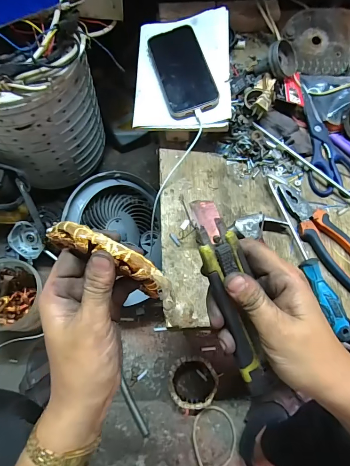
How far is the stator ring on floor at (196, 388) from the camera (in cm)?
67.6
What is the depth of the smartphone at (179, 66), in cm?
50.6
